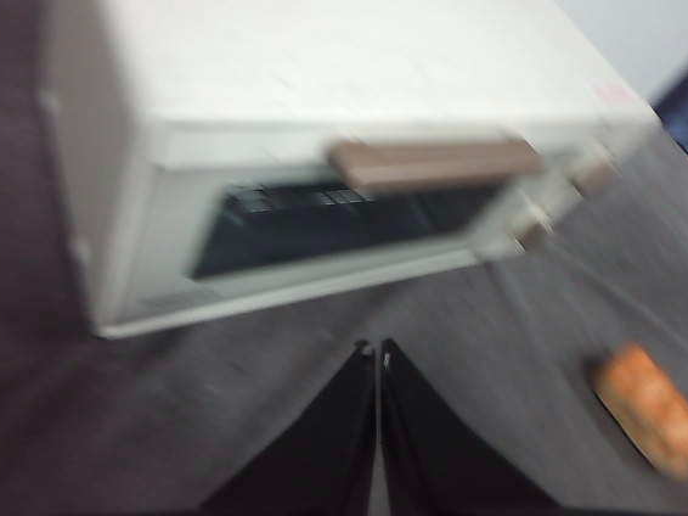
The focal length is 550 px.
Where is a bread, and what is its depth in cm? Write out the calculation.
Pixel: (655, 407)
Opposite edges: (629, 438), (682, 395)
Size in the image = sqrt((682 - 629)**2 + (438 - 395)**2) = 68 px
Physical size ~ 5.7 cm
Distance from the camera = focal length * physical size / size in the image = 550 * 5.7 / 68 = 46.1 cm
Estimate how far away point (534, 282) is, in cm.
55.1
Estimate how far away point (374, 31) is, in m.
0.300
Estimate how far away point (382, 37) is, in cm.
30.0
